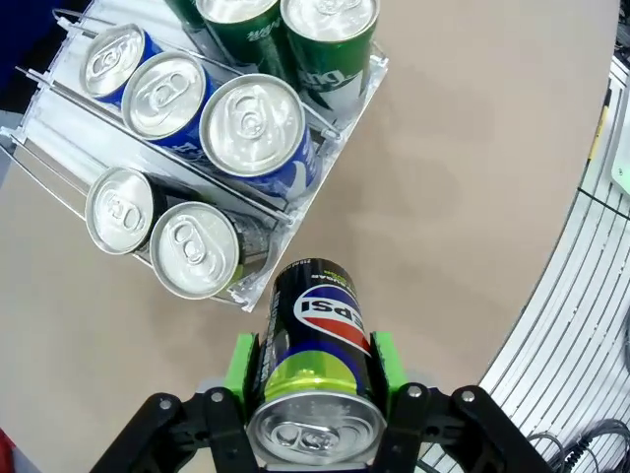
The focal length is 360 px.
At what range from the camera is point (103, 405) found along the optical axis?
1.057 feet

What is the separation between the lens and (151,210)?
0.601 feet

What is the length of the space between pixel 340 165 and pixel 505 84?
0.188 metres

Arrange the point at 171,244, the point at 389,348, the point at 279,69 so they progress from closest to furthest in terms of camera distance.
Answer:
the point at 389,348 → the point at 171,244 → the point at 279,69

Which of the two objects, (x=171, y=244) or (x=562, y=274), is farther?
(x=562, y=274)

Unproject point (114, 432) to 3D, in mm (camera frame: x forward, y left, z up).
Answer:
(322, 233, -223)

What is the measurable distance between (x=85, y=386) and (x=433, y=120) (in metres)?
0.464

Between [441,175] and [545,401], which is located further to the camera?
[545,401]

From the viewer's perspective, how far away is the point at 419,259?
0.980 ft

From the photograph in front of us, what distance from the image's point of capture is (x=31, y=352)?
32.9 cm

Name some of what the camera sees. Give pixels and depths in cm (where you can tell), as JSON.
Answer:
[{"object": "slim black Pepsi can", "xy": [312, 360], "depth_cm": 11.4}, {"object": "white-based wire-lane dispenser", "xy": [50, 162]}]

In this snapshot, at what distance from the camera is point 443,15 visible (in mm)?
292

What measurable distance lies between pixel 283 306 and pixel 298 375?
0.159 feet

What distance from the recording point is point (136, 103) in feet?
0.550

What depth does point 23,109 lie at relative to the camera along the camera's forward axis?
0.317m

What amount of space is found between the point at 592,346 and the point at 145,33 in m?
0.650

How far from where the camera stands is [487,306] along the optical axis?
295 millimetres

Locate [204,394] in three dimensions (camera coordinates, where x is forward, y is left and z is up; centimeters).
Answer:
(10.3, 3.6, -5.0)
